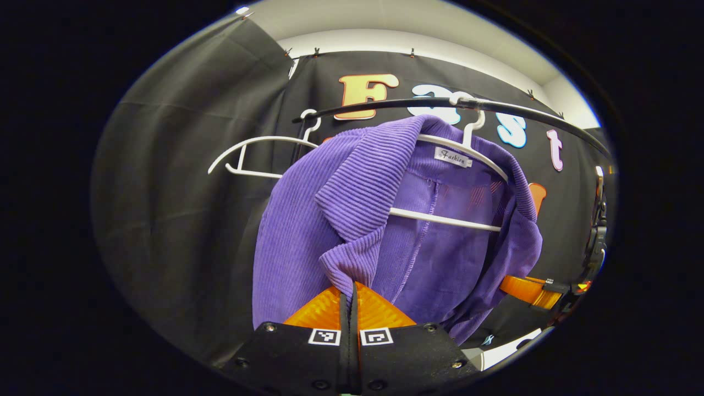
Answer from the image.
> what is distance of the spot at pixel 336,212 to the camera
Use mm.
125 millimetres
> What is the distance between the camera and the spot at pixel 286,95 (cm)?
71.2 centimetres
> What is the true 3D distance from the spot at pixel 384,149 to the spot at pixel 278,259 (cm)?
13.5 centimetres
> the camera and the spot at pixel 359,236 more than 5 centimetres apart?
yep
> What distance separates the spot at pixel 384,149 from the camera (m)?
0.131 metres
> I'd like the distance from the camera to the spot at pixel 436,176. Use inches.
7.4 inches
